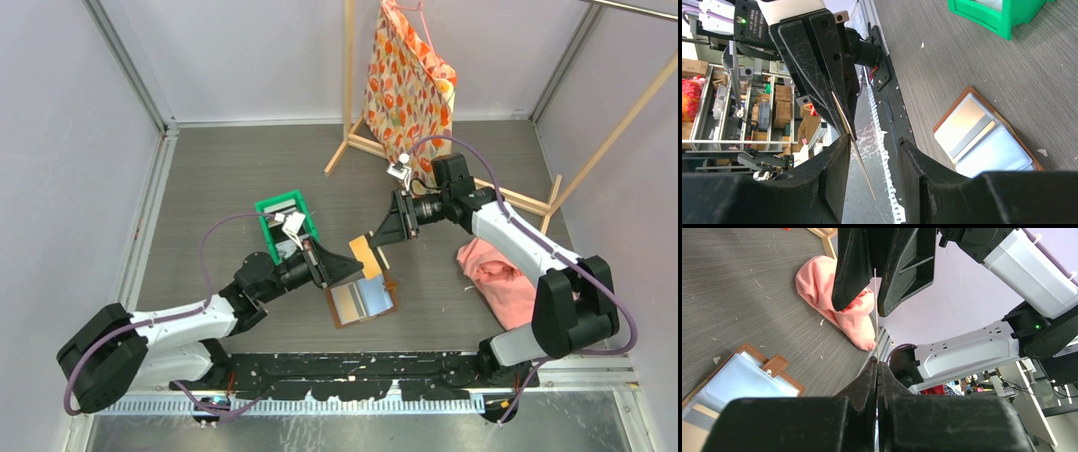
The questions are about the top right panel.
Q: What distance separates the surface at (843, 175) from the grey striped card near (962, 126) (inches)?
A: 9.4 in.
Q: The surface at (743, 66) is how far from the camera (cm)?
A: 85.8 cm.
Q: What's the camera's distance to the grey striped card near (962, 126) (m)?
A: 0.302 m.
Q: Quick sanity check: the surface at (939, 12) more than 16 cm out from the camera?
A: Yep.
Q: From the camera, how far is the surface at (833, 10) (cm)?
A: 73.4 cm.
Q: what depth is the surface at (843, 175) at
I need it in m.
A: 0.114 m.
